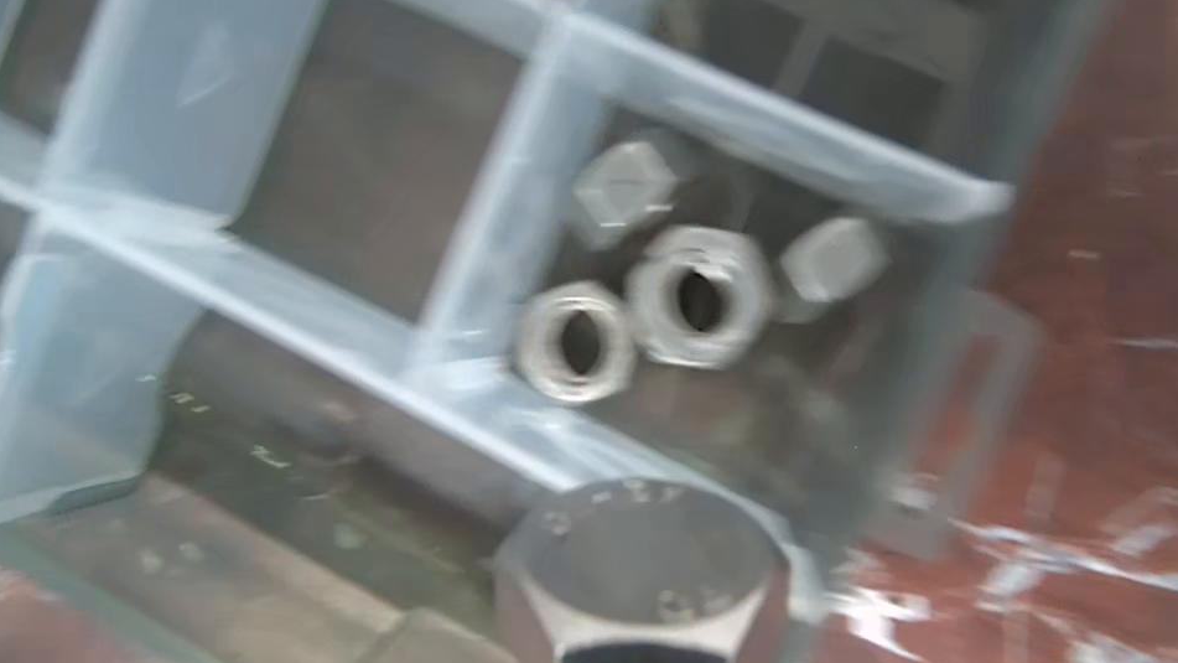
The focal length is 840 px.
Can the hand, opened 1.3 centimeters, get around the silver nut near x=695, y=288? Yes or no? no
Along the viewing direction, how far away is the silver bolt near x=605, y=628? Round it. 7 centimeters
